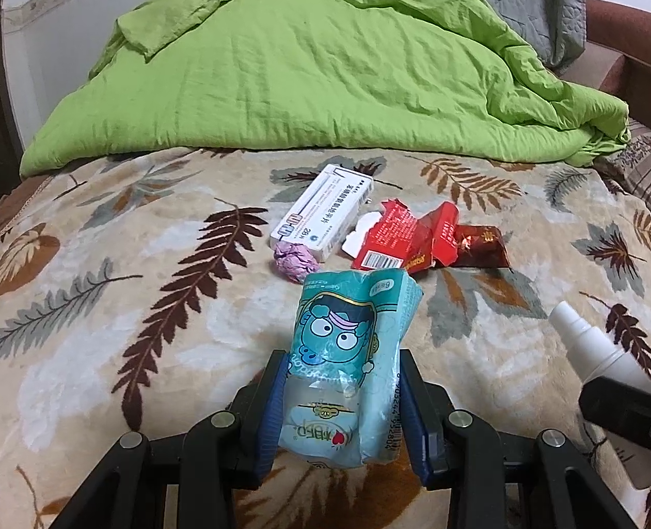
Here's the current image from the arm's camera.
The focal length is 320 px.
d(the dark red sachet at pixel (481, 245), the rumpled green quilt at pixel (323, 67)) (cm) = 41.0
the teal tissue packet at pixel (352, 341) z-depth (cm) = 11.4
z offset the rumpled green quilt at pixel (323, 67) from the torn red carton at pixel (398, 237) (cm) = 19.2
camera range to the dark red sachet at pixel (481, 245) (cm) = 23.8
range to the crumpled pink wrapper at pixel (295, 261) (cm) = 23.3
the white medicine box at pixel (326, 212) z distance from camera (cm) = 27.8
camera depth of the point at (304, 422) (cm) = 10.2
